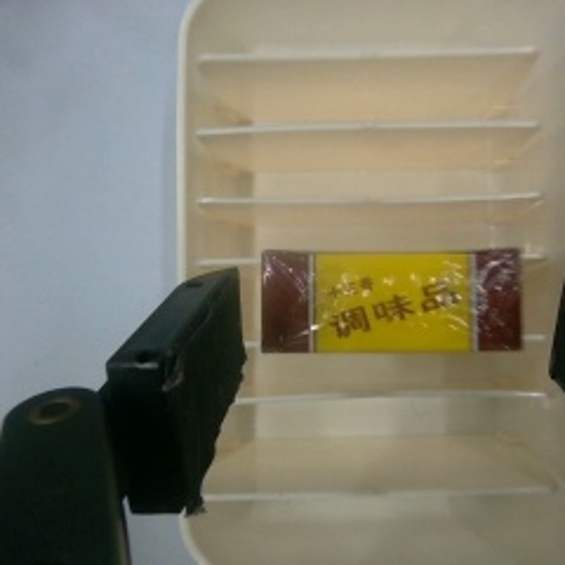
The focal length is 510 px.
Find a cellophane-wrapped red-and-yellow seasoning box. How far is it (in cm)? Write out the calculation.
Position in the image: (363, 302)
Edge pixels: (262, 302), (518, 299)
Span in pixels = sqrt((518 - 262)**2 + (302 - 299)**2) = 256 px
Physical span ~ 5.6 cm
Distance = focal length * physical span / span in pixels = 510 * 5.6 / 256 = 11.2 cm
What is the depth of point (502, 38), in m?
0.195
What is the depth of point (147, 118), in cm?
24.3
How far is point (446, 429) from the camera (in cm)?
23.0
